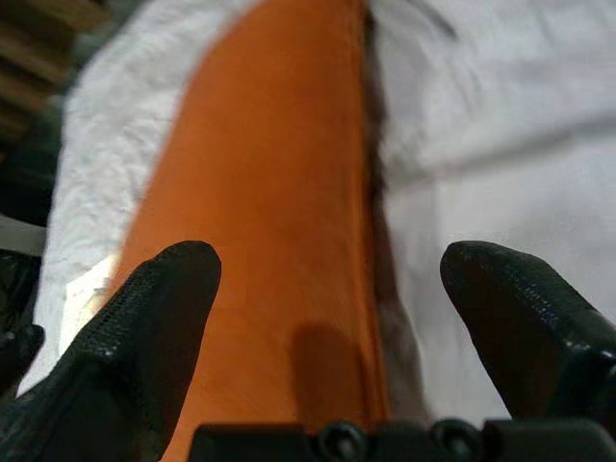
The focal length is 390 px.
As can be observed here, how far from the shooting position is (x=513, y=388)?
0.076 meters

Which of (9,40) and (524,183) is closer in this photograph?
(524,183)

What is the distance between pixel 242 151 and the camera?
240 mm

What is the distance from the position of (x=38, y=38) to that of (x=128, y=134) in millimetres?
410

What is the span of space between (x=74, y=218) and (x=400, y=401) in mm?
801

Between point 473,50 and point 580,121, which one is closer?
point 580,121

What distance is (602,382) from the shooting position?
0.061 meters

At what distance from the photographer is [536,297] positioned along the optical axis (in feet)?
0.228

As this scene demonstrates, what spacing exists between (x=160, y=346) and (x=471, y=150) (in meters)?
0.191

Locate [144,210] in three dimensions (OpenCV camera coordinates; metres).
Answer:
(-0.122, -0.014, 0.288)

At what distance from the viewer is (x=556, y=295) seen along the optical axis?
2.70 inches

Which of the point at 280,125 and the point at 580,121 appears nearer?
the point at 580,121

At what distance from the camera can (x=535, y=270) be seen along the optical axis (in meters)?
0.076

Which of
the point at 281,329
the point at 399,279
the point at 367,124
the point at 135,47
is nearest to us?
the point at 281,329

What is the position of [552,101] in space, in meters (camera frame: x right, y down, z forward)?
(0.117, -0.061, 0.187)

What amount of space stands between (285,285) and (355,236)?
0.049m

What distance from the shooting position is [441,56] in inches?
11.27

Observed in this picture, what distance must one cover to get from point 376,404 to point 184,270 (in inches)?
4.69

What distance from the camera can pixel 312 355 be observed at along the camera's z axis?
0.541 feet

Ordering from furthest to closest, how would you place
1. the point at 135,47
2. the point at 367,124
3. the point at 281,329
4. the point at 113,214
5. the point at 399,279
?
the point at 135,47 → the point at 113,214 → the point at 367,124 → the point at 399,279 → the point at 281,329

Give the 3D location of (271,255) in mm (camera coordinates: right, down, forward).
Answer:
(-18, 13, 191)

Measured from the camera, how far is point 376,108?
29.5cm

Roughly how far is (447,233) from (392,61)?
0.194 m
